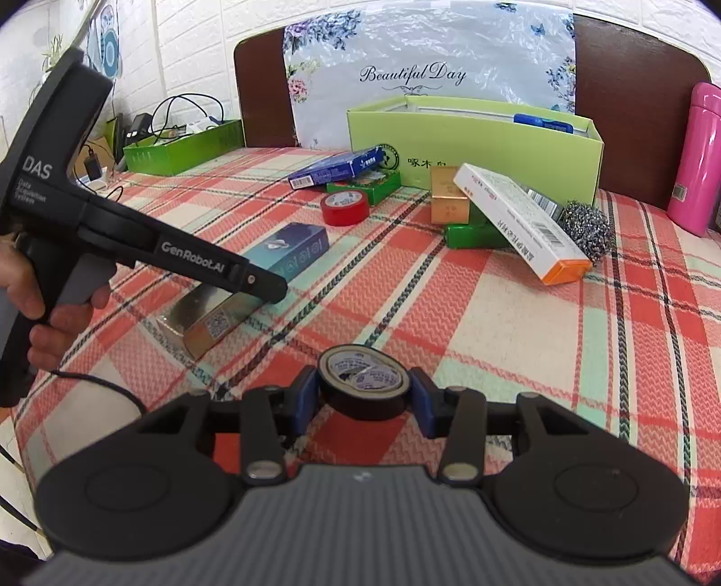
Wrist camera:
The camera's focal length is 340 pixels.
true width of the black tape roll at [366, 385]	1.3 inches
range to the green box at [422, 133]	12.5 inches
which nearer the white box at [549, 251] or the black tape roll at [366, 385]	the black tape roll
